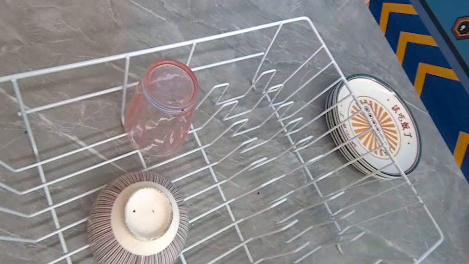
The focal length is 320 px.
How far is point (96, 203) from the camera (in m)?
0.342
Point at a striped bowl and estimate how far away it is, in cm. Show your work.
Pixel: (138, 226)
Endpoints: (96, 199), (179, 252)
Apparent size = √((179 - 96)² + (252 - 199)²) = 98 px
Physical size ≈ 10.1 cm
Distance = focal length · physical size / apparent size = 320 · 10.1 / 98 = 33.0 cm
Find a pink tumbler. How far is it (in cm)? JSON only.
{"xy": [163, 108], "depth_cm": 33.9}
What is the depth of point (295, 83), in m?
0.581
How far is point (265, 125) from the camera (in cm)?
51.9
